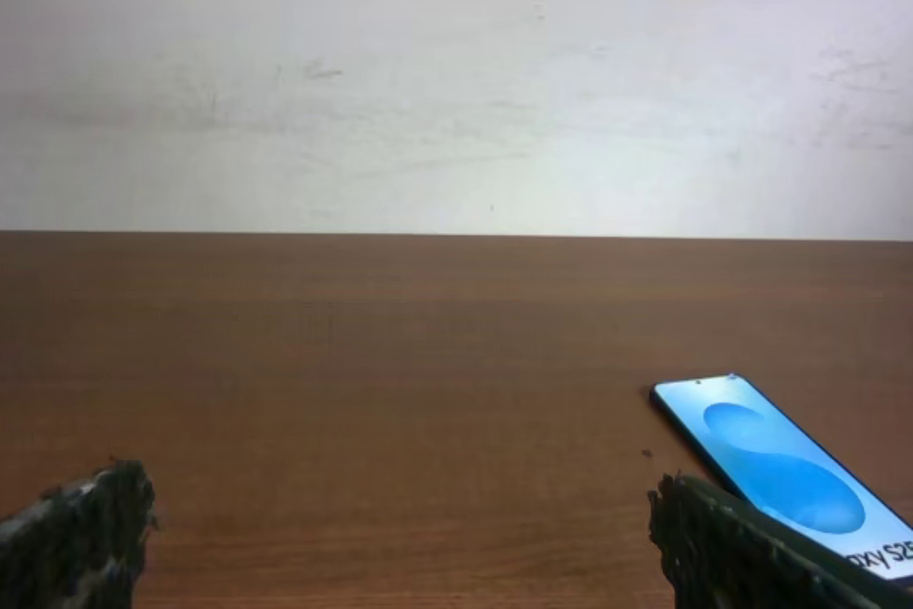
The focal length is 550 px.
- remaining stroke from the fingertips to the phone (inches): 7.3
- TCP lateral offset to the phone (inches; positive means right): 8.6
